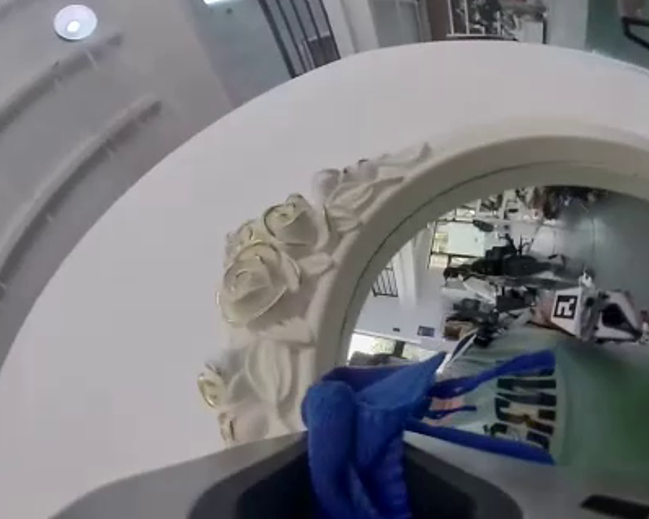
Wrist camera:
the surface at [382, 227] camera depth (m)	0.191
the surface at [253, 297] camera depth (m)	0.133
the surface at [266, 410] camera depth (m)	0.101
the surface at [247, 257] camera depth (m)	0.152
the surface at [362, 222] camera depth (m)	0.176
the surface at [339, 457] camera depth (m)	0.067
